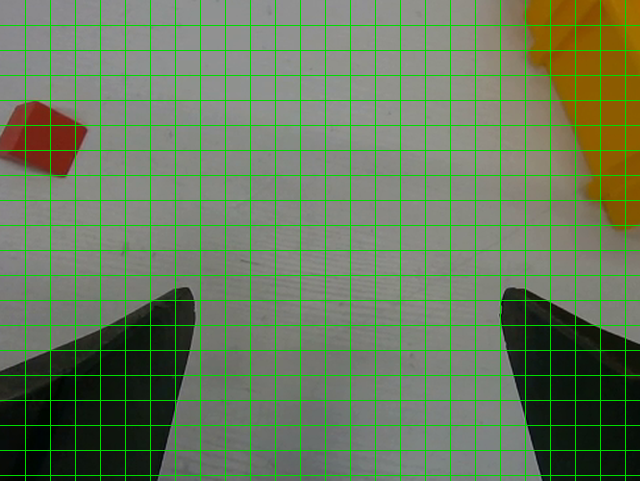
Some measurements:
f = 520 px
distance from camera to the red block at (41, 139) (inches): 10
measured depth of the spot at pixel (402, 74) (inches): 11
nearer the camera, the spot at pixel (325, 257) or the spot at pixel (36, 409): spot at pixel (36, 409)
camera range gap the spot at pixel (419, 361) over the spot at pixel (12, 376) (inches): 7
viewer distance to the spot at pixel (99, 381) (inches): 4
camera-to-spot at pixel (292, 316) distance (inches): 10
